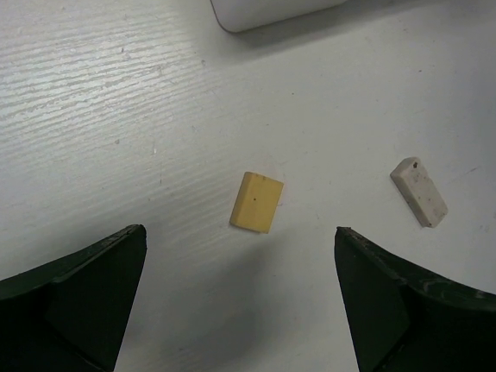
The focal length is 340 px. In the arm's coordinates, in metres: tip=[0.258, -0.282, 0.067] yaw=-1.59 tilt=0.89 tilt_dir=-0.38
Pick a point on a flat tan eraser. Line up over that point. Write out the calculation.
Flat tan eraser: pixel (256, 202)
Spot straight below the gripper: (205, 218)
Offset right in the picture ≈ 0.027 m
Offset up in the picture ≈ 0.011 m
Picture right, in the arm's axes = (cos(yaw), sin(yaw)) = (cos(-1.59), sin(-1.59)) = (-0.019, -1.000)
Picture up, in the arm's axes = (-sin(yaw), cos(yaw)) = (1.000, -0.019)
Move = offset right × picture right + offset up × picture up = 0.027 × (-0.019, -1.000) + 0.011 × (1.000, -0.019) = (0.010, -0.027) m
New position = tip + move = (0.258, -0.282) + (0.010, -0.027) = (0.268, -0.309) m
Length of the move = √(0.010² + (-0.027)²) = 0.029 m
Lined up already (within 0.02 m)? 0.029 ≥ 0.02, so no
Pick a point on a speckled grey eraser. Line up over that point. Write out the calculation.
Speckled grey eraser: pixel (418, 191)
Spot straight below the gripper: (205, 218)
Offset right in the picture ≈ 0.154 m
Offset up in the picture ≈ 0.014 m
Picture right, in the arm's axes = (cos(yaw), sin(yaw)) = (cos(-1.59), sin(-1.59)) = (-0.019, -1.000)
Picture up, in the arm's axes = (-sin(yaw), cos(yaw)) = (1.000, -0.019)
Move = offset right × picture right + offset up × picture up = 0.154 × (-0.019, -1.000) + 0.014 × (1.000, -0.019) = (0.011, -0.154) m
New position = tip + move = (0.258, -0.282) + (0.011, -0.154) = (0.269, -0.436) m
Length of the move = √(0.011² + (-0.154)²) = 0.154 m
Lined up already (within 0.02 m)? 0.154 ≥ 0.02, so no
